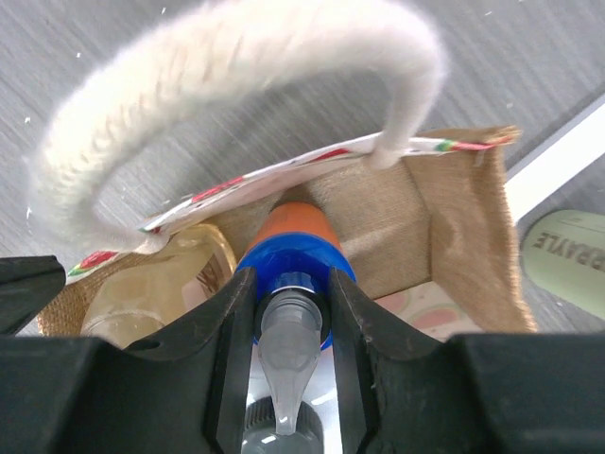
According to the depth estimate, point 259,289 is 15.2 centimetres from the camera.
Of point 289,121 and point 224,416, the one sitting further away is point 289,121.
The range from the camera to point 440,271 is 27.9 centimetres.
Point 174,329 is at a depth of 8.5 centimetres.
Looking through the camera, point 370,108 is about 28.5 centimetres away.
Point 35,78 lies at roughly 28.0 centimetres from the camera.
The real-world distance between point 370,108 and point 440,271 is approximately 13.5 centimetres.
